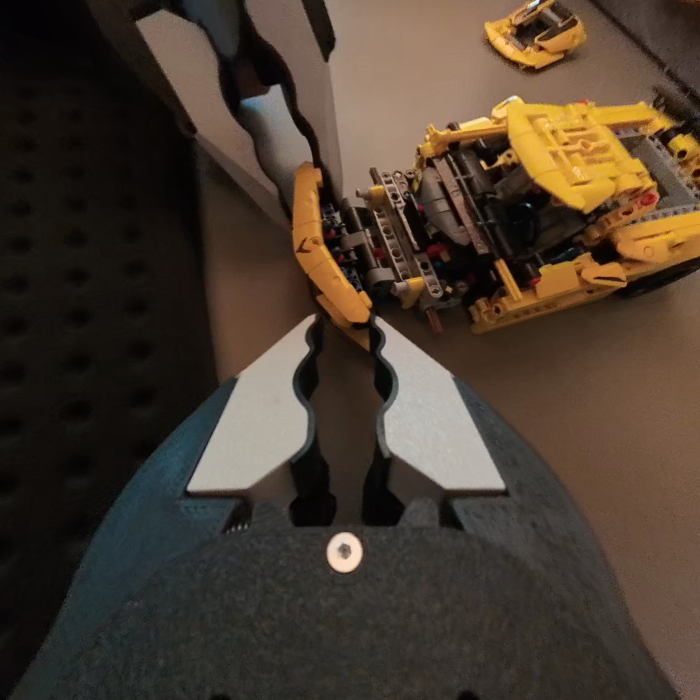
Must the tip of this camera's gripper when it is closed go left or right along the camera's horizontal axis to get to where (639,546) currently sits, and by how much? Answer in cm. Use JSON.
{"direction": "right", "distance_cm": 15.2}

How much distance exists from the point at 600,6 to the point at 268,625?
0.619 meters

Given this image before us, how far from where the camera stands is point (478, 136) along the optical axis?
16.2 cm

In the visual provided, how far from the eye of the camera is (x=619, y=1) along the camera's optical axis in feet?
1.087

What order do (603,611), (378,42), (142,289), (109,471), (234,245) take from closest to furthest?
1. (603,611)
2. (109,471)
3. (142,289)
4. (234,245)
5. (378,42)

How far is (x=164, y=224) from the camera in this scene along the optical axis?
156mm

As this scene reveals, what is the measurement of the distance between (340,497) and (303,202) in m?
0.152

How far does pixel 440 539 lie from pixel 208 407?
0.218 feet

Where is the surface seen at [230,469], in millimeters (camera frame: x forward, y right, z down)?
(67, -27, 27)

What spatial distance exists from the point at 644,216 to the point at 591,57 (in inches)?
11.72

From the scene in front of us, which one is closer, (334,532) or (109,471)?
(334,532)

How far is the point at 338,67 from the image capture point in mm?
247

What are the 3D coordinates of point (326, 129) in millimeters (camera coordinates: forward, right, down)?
(153, -12, -114)

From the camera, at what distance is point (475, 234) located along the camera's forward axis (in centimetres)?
14.7

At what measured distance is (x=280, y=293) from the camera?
17.2cm

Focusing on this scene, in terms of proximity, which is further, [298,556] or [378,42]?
[378,42]

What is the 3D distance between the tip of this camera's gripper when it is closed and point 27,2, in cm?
29.6

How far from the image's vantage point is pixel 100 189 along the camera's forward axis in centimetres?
15.4

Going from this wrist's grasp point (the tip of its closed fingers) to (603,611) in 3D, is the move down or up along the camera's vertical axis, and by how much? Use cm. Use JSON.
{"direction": "down", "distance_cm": 5.6}

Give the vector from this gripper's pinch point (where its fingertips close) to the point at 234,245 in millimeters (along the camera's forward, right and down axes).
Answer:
(26, -69, -48)

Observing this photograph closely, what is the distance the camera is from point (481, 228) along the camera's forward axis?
0.484ft

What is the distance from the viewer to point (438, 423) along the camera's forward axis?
0.258 feet

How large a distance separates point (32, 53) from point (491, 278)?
11.87 inches

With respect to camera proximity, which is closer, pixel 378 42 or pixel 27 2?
pixel 27 2

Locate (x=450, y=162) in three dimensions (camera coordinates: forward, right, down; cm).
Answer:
(15.9, 5.5, -10.1)

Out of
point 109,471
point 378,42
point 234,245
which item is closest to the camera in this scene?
point 109,471
